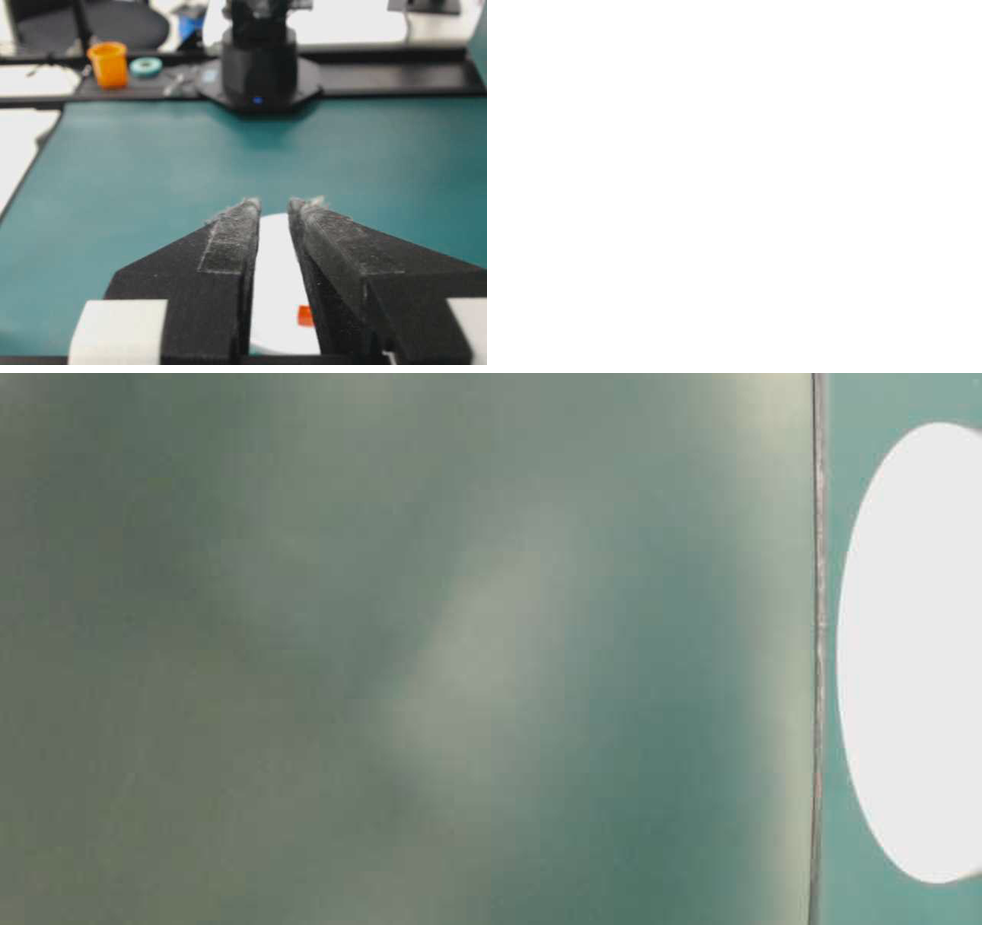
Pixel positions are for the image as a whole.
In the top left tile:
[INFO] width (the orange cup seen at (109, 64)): 56 millimeters
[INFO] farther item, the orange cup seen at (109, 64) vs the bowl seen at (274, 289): the orange cup
